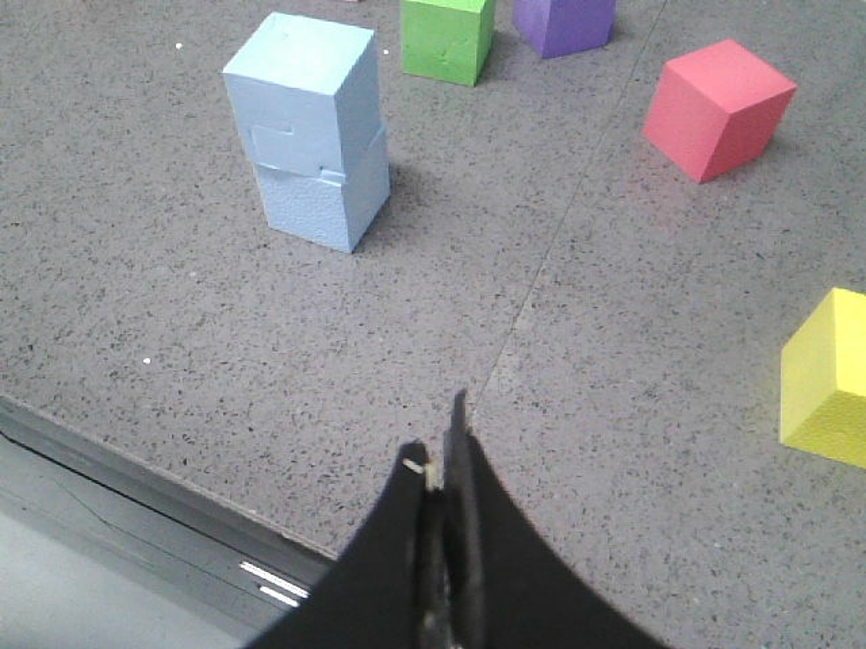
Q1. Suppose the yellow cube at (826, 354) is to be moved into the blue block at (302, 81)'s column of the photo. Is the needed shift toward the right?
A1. No.

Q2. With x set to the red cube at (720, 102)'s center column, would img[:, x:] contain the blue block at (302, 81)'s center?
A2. No.

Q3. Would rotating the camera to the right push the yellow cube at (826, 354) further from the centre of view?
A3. No.

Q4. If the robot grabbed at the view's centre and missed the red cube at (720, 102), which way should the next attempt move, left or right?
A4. Right.

